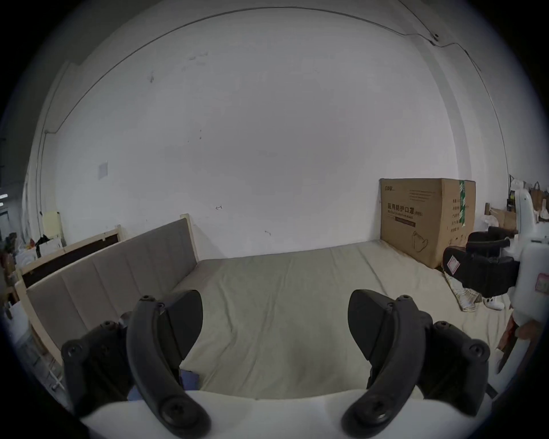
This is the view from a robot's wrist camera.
- Give me the range from the camera to point (x=204, y=213).
[A] 113 cm
[B] 184 cm
[C] 70 cm
[D] 43 cm
- [A]
- nearer the camera? point (x=171, y=256) or point (x=393, y=203)
[A] point (x=393, y=203)
[B] point (x=171, y=256)
- [B]
- Of point (x=329, y=231) and point (x=354, y=252), which lies nearer to the camera?
[A] point (x=329, y=231)
[B] point (x=354, y=252)
- [B]
- Depth estimate for point (x=323, y=204), please.
[A] 113 cm
[B] 200 cm
[C] 355 cm
- [A]
- From where this photo was taken, how far away is point (x=291, y=261)?
[A] 310 cm
[B] 103 cm
[C] 179 cm
- [B]
- Any idea how far point (x=171, y=256) is from point (x=329, y=231)?
[A] 72 cm
[B] 47 cm
[C] 31 cm
[D] 108 cm
- [D]
